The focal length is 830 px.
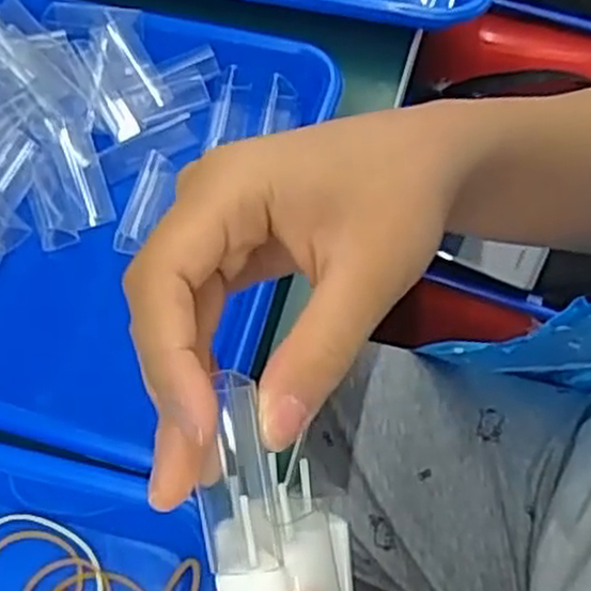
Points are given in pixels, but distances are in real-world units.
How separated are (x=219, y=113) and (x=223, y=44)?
0.127ft

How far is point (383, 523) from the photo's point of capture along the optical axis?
554 millimetres

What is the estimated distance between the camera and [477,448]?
53.4 centimetres

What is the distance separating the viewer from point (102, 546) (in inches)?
13.40

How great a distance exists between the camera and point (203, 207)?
8.53 inches

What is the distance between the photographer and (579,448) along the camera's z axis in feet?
1.55

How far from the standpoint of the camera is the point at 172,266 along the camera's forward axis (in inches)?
8.24

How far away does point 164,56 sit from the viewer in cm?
45.6

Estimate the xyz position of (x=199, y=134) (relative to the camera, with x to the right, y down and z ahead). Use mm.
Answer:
(-53, -88, 449)

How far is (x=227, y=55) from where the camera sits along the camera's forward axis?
459 mm

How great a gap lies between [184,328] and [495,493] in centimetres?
37.1

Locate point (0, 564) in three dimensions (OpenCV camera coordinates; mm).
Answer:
(-121, 110, 334)

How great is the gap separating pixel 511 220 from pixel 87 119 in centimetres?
24.0

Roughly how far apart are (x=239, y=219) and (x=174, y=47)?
26.8cm

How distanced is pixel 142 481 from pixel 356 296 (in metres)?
0.15

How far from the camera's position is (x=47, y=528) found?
1.122ft

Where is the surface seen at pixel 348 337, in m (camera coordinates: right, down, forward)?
(0.014, 0.011, 0.225)
